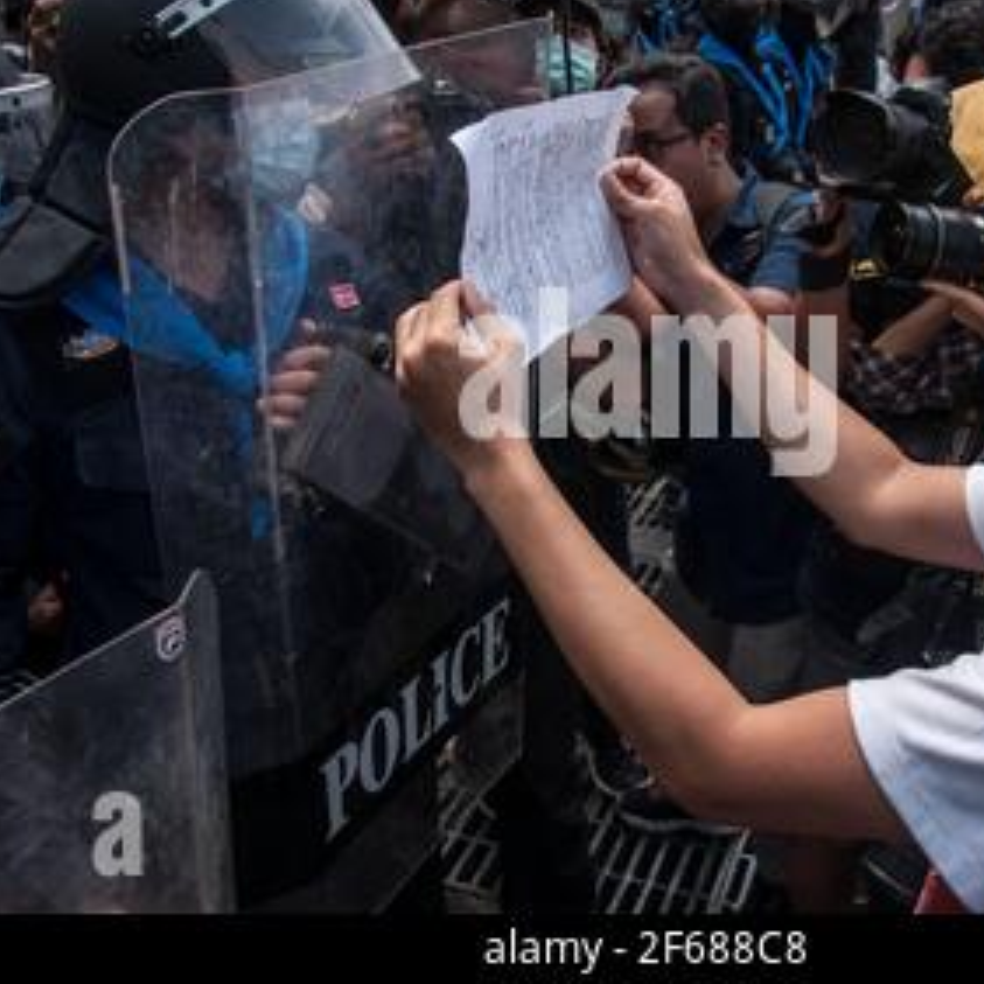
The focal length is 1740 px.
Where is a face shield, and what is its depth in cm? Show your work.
Pixel: (281, 12)
Endpoints: (155, 19), (376, 12)
Apparent span = √((376 - 155)² + (19 - 12)²) = 221 px
Real span ≈ 23.3 cm
Depth = focal length · real span / apparent span = 1740 · 23.3 / 221 = 183.4 cm
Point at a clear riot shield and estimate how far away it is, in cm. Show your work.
Pixel: (334, 481)
Endpoints: (299, 75), (355, 908)
Apparent span = √((355 - 299)² + (908 - 75)²) = 835 px
Real span ≈ 79.7 cm
Depth = focal length · real span / apparent span = 1740 · 79.7 / 835 = 166.1 cm
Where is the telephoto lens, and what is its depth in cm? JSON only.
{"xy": [943, 243], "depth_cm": 211.9}
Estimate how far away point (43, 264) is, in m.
1.91
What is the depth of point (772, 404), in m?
1.99
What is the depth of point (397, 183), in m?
1.74
